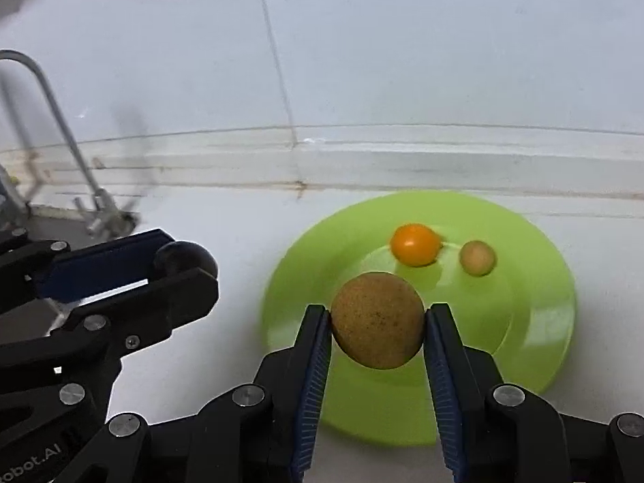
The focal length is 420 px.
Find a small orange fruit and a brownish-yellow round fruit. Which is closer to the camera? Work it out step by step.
Small orange fruit: at (414, 244), depth ≈ 30.9 cm
Brownish-yellow round fruit: at (377, 328), depth ≈ 11.1 cm
Depths: 11.1 < 30.9
Closer to the camera: brownish-yellow round fruit
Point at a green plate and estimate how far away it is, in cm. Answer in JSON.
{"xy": [534, 335], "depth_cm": 24.9}
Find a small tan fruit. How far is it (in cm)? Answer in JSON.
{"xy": [478, 257], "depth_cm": 29.8}
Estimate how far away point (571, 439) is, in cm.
6.7
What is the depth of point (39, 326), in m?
0.33
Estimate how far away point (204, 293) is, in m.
0.13
